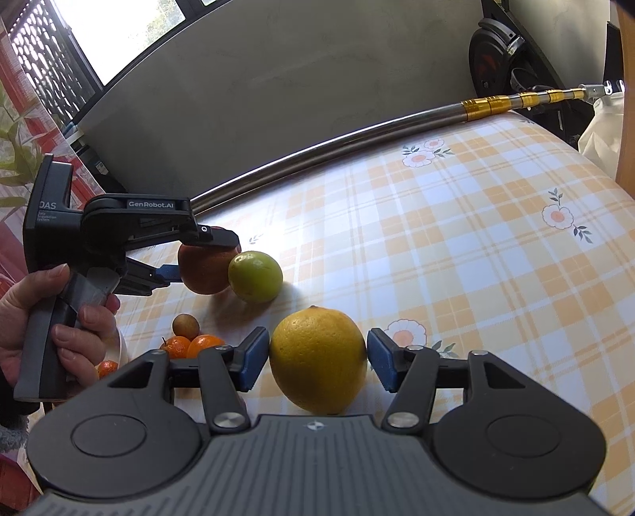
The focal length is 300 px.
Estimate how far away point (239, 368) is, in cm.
9.3
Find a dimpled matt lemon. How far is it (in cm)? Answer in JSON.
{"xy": [318, 348], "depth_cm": 12.1}
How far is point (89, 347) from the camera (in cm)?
15.5
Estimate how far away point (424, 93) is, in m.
1.149
